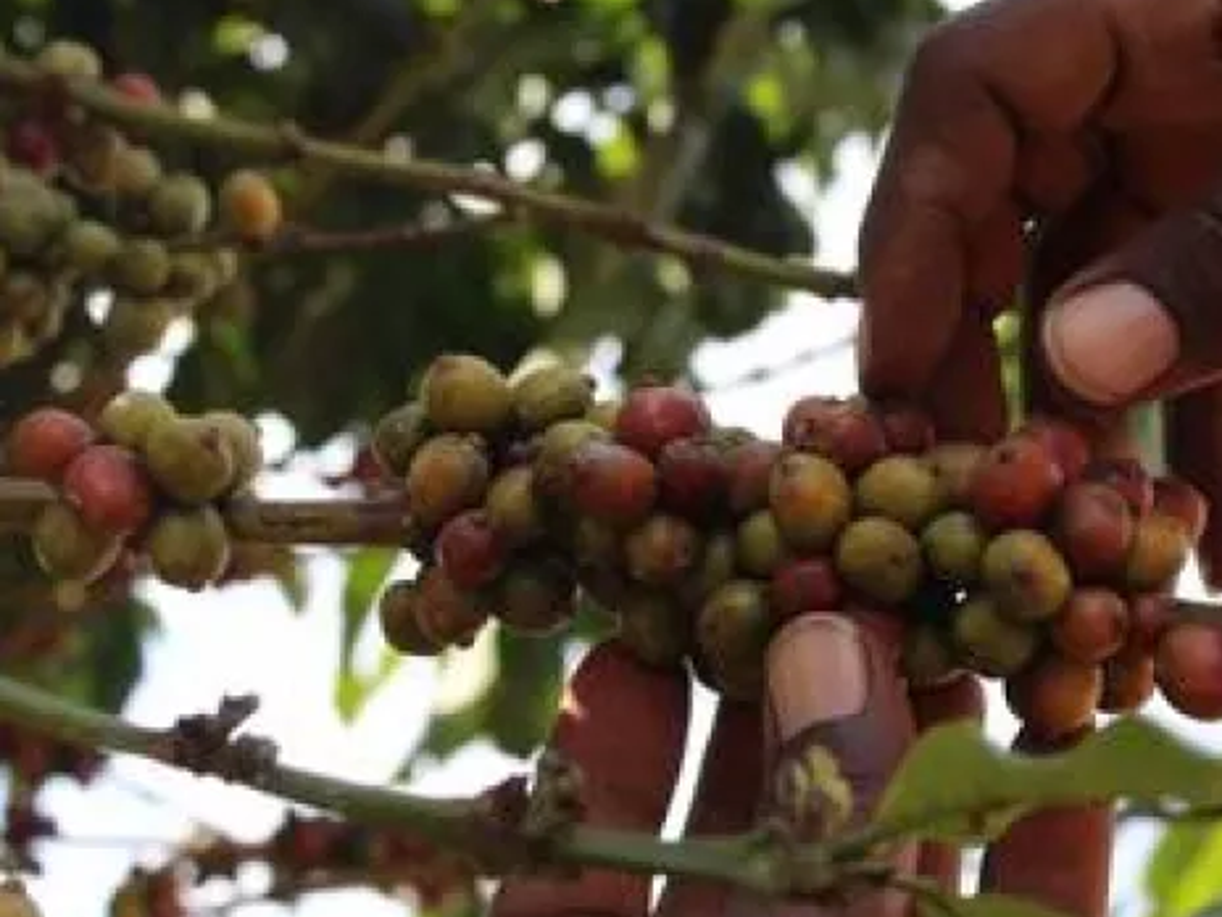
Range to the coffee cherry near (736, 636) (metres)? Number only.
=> 0.621
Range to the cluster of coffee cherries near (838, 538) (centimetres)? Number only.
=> 62.2
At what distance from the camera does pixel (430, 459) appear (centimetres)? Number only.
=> 63.1
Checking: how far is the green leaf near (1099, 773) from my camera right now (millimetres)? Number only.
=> 522
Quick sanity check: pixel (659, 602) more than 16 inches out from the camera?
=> Yes
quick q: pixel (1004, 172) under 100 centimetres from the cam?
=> Yes
